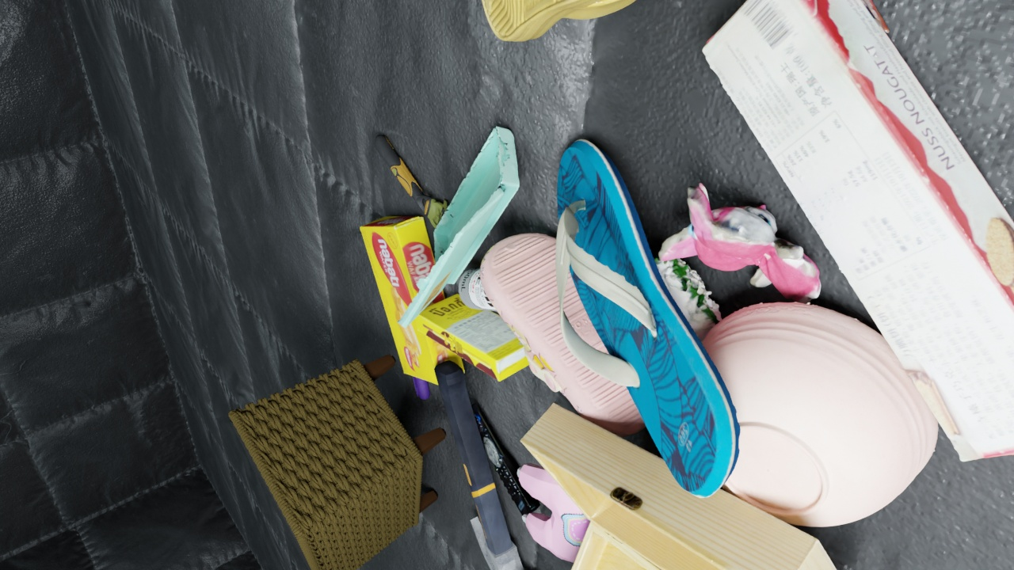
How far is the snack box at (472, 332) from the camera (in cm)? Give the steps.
Edge pixels: (432, 304), (526, 367)
Actual span parallel to the image plane ≈ 12.0 cm
Span in pixels = √((526 − 432)² + (367 − 304)²) = 113 px
Focal length ≈ 730 px
Distance from the camera = focal length × actual span / span in pixels = 730 × 12.0 / 113 = 77.5 cm
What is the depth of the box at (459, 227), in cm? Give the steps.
Edge pixels: (513, 134), (400, 326)
Actual span parallel to the image plane ≈ 21.0 cm
Span in pixels = √((513 − 400)² + (326 − 134)²) = 223 px
Distance from the camera = focal length × actual span / span in pixels = 730 × 21.0 / 223 = 68.7 cm
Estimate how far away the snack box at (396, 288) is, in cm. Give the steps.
Edge pixels: (390, 216), (434, 384)
Actual span parallel to the image plane ≈ 21.0 cm
Span in pixels = √((434 − 390)² + (384 − 216)²) = 174 px
Distance from the camera = focal length × actual span / span in pixels = 730 × 21.0 / 174 = 88.1 cm
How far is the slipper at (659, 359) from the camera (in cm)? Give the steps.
Edge pixels: (559, 160), (722, 486)
Actual span parallel to the image plane ≈ 25.5 cm
Span in pixels = √((722 − 559)² + (486 − 160)²) = 364 px
Distance from the camera = focal length × actual span / span in pixels = 730 × 25.5 / 364 = 51.1 cm
